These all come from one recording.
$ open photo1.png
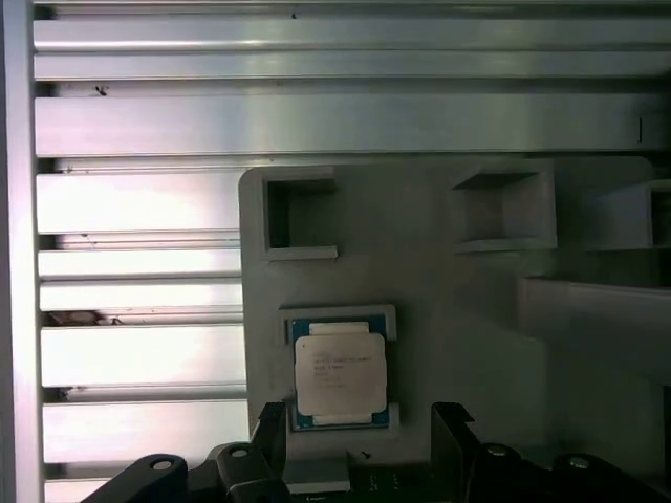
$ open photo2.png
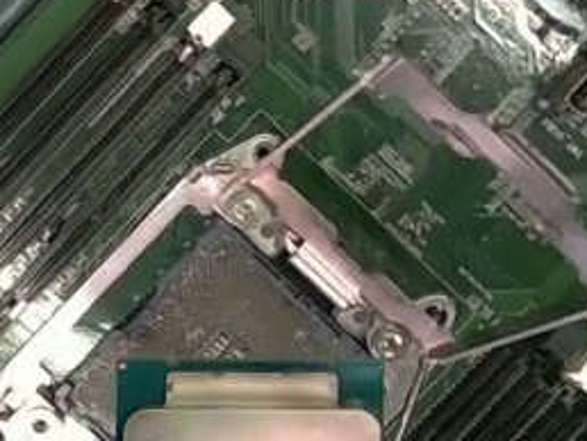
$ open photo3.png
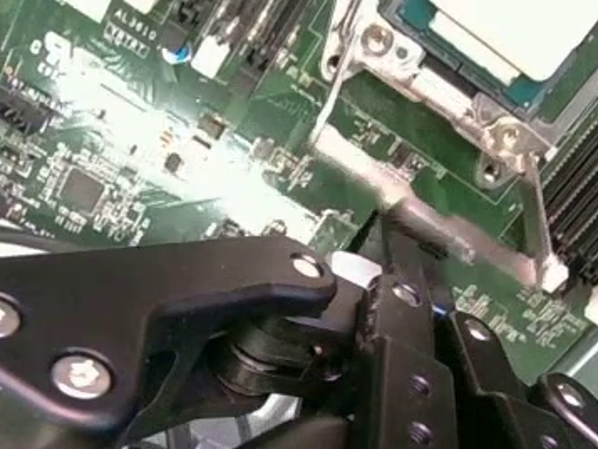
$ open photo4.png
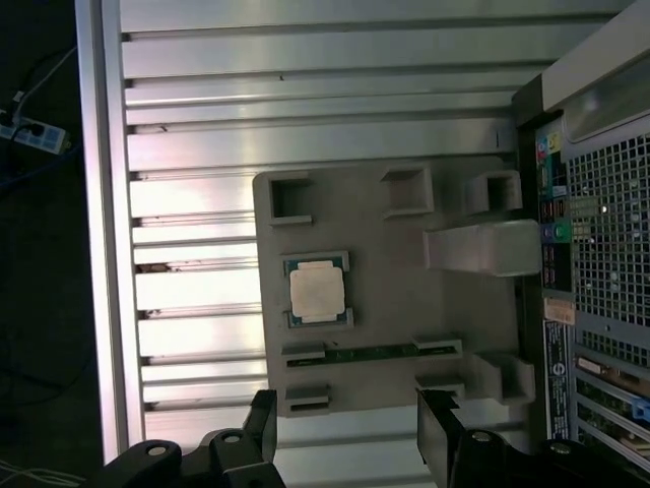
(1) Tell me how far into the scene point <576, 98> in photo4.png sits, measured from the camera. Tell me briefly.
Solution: It's 268 mm away.
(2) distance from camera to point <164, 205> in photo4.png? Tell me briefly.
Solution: Close to 343 mm.
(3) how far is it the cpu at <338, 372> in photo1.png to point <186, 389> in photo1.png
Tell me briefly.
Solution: About 83 mm apart.
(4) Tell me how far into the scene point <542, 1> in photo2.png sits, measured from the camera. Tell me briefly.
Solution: It's roughly 218 mm from the lens.
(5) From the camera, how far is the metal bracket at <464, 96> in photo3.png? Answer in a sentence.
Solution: The metal bracket at <464, 96> in photo3.png sits about 187 mm away.
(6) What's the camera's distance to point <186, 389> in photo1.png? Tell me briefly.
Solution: 216 mm, roughly.
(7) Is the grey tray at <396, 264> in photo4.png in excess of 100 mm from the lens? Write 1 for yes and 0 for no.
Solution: 1
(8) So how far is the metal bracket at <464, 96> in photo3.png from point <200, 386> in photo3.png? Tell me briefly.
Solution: They're about 115 mm apart.
